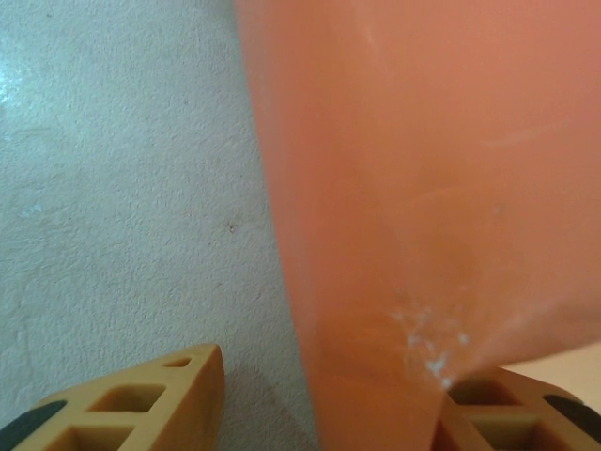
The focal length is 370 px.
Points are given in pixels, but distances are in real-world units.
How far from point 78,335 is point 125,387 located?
0.118 feet

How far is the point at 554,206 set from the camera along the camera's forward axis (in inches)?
4.41

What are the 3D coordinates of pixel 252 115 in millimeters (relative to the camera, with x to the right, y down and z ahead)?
(-14, -34, 115)

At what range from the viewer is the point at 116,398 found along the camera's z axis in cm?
7.1

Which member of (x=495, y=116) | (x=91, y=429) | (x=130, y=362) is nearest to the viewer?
(x=91, y=429)

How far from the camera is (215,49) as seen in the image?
11.9cm

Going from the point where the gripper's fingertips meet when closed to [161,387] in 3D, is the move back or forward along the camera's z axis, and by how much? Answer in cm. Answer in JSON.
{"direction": "back", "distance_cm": 2.3}

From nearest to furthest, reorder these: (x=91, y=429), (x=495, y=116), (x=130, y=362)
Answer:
(x=91, y=429), (x=130, y=362), (x=495, y=116)

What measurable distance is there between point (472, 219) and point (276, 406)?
0.08 m

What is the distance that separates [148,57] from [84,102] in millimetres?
25

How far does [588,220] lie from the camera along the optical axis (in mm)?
112

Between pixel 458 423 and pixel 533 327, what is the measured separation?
6.2cm

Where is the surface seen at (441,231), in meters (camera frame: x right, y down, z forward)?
(0.041, 0.002, 0.103)

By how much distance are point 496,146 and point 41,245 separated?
0.455 ft

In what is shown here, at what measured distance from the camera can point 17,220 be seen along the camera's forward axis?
0.338 feet

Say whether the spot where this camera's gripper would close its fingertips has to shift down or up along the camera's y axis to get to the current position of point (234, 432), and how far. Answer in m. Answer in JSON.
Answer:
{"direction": "down", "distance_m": 0.020}

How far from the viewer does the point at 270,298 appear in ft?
0.34

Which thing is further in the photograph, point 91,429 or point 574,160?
point 574,160

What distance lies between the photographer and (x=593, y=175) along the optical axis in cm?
11.6

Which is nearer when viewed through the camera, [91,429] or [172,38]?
[91,429]

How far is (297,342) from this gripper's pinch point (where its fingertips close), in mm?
7

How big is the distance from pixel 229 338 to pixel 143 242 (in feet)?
0.12

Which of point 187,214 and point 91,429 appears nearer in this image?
point 91,429

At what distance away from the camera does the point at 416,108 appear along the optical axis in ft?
0.37

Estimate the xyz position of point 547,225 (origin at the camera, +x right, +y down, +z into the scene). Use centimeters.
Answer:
(7.6, 0.1, 11.0)

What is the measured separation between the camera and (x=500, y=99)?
120mm

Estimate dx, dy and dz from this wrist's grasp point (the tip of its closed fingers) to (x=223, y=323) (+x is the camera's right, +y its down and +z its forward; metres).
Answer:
(-0.021, -0.007, 0.007)
